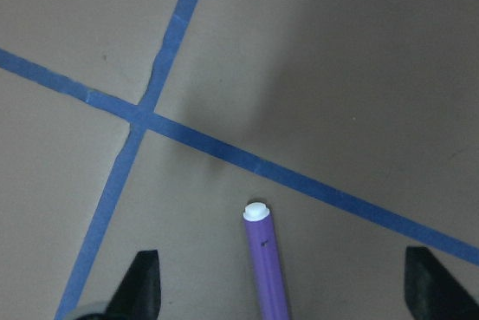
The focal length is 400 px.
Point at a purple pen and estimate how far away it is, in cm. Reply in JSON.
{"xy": [258, 220], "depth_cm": 21.8}
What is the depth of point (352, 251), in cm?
23.4
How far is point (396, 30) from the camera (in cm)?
21.6
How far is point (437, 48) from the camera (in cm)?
21.7
